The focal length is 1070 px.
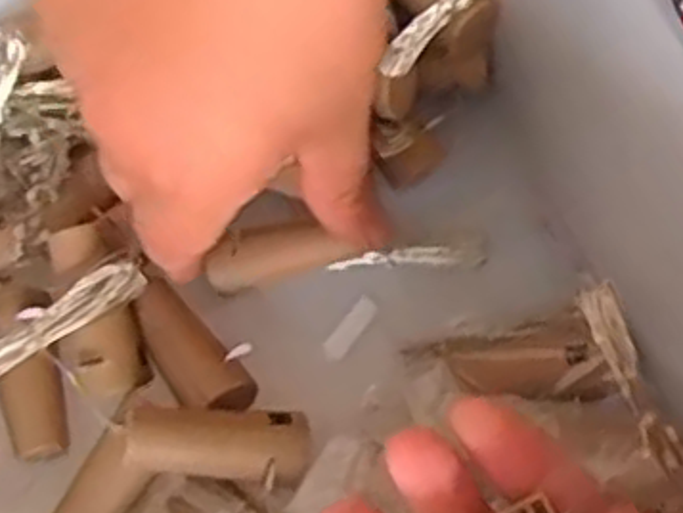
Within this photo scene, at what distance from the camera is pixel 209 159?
26.6cm

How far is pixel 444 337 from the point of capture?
0.332m

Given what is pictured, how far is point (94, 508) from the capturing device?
0.313m

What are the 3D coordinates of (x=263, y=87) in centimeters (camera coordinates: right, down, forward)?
(-1.8, -4.0, 25.9)

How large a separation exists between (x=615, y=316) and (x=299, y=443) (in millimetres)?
115

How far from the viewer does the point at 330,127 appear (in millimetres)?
281

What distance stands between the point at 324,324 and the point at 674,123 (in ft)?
0.421

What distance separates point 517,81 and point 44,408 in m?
0.181

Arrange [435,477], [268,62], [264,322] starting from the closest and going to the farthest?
[435,477] < [268,62] < [264,322]

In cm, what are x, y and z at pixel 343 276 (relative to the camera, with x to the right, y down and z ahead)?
(0.1, 0.7, 34.5)

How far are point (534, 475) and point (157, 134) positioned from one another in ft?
0.397

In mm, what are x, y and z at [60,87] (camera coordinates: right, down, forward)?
(-89, -54, 362)

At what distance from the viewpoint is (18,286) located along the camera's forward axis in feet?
1.115

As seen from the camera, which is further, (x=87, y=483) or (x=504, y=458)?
(x=87, y=483)

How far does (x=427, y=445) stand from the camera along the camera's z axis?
21.1cm

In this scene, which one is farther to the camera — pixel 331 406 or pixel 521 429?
pixel 331 406

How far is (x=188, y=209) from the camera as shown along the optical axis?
280 millimetres

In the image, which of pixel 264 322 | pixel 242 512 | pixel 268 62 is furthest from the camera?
pixel 264 322

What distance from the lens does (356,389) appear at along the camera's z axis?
0.329 metres

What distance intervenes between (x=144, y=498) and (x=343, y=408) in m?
0.063

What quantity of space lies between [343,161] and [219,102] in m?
0.048

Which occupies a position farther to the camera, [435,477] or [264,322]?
[264,322]

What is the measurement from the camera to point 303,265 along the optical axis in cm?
34.0
